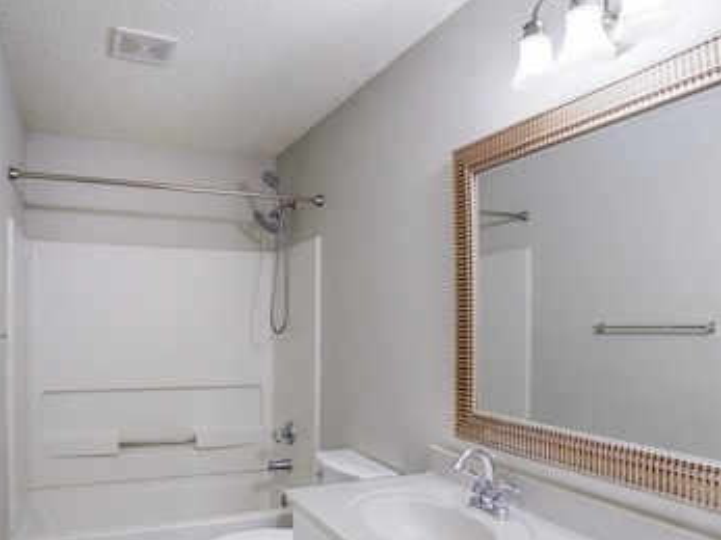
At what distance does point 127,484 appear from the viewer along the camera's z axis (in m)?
2.97

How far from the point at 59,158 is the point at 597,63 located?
2.75 metres

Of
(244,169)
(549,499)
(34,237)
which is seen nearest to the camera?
(549,499)

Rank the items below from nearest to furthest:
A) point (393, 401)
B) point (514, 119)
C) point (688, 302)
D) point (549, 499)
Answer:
point (688, 302), point (549, 499), point (514, 119), point (393, 401)

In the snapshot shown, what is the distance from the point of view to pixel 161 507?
299 centimetres

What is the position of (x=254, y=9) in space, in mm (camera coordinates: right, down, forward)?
(-367, -865, 1957)

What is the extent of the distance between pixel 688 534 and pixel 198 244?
2.88 metres

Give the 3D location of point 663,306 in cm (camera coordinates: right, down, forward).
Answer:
(68, 9, 128)

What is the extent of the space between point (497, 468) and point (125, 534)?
175cm

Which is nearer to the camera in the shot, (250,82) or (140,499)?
(250,82)

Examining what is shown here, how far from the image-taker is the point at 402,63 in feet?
7.49

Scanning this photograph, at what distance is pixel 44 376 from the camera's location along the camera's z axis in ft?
9.43

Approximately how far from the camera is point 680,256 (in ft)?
4.11

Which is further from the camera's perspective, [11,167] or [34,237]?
[34,237]

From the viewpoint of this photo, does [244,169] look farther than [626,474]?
Yes

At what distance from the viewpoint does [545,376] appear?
60.8 inches

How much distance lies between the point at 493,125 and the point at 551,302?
1.92 ft

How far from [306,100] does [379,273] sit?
0.96 m

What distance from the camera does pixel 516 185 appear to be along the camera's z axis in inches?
66.7

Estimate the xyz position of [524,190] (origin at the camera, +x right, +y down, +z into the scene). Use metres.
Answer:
(0.47, -0.22, 1.67)

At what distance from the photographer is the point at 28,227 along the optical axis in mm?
2930

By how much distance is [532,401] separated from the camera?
1.56 metres

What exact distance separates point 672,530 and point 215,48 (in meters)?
2.14
